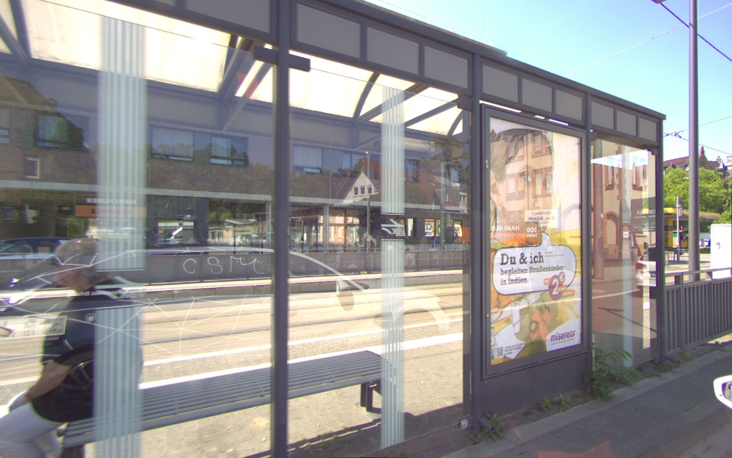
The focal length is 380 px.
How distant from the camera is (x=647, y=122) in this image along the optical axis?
3.94 m

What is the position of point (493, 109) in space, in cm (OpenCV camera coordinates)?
(89, -84, 270)

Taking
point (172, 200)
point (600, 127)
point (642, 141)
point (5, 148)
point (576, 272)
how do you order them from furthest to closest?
point (172, 200)
point (642, 141)
point (600, 127)
point (576, 272)
point (5, 148)

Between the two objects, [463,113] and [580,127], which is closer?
[463,113]

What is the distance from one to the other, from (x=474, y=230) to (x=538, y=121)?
1072mm

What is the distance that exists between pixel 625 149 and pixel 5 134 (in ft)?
14.7

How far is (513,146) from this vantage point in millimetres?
2855

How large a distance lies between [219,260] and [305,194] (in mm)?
12041

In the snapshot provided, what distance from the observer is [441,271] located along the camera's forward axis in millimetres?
13987

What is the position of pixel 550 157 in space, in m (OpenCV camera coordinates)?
(1.50, -0.59, 3.10)

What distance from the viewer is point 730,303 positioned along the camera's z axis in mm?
5259

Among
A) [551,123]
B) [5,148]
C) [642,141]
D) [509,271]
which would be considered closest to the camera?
[5,148]

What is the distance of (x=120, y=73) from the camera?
1.58m

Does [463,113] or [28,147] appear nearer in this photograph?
[28,147]

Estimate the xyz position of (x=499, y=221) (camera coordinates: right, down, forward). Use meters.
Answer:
(0.96, -0.07, 2.76)

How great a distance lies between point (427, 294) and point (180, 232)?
15.8m

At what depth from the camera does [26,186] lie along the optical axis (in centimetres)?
141

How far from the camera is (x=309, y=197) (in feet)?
78.5

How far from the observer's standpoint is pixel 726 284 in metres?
5.21

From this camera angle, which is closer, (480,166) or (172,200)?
(480,166)

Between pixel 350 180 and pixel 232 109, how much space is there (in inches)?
870

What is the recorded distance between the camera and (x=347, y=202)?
87.8 ft

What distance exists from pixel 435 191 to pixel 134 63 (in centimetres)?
2827
